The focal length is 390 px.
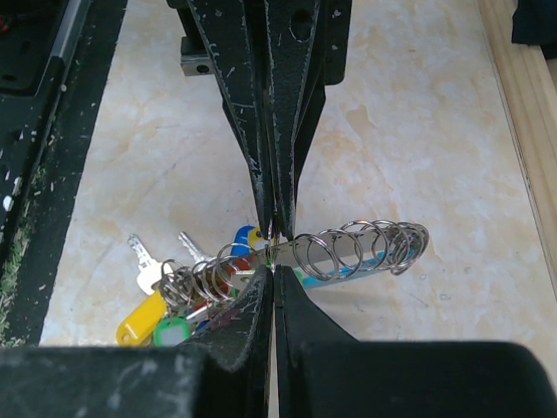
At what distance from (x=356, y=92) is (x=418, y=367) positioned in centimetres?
41.3

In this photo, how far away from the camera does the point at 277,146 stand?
146 mm

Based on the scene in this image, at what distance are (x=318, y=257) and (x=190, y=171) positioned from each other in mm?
200

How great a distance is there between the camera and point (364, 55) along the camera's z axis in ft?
1.453

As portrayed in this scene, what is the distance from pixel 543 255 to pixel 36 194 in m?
0.463

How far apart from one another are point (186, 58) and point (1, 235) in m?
0.206

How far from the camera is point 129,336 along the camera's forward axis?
0.271m

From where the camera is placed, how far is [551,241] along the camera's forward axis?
0.370 m

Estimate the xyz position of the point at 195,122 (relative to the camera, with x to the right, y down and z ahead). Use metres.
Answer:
(-0.076, -0.079, 0.361)

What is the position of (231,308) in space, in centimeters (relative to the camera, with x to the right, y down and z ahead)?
(-1.2, 2.5, 10.0)

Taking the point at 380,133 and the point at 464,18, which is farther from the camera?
the point at 464,18

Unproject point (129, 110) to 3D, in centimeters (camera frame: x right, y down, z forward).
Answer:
(-13.2, -8.8, 35.4)

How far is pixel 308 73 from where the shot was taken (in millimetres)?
152

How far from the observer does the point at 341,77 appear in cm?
19.1

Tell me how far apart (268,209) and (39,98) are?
28.5 cm

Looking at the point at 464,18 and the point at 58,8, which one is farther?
the point at 464,18

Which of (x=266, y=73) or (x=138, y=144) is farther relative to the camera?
(x=138, y=144)

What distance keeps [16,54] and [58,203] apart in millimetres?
135

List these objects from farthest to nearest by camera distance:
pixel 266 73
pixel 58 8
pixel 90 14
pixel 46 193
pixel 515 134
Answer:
pixel 515 134 → pixel 90 14 → pixel 58 8 → pixel 46 193 → pixel 266 73

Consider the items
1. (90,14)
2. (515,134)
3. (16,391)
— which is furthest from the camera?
(515,134)

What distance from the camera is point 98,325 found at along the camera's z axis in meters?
0.274

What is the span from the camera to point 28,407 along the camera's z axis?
3.1cm

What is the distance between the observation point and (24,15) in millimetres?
352
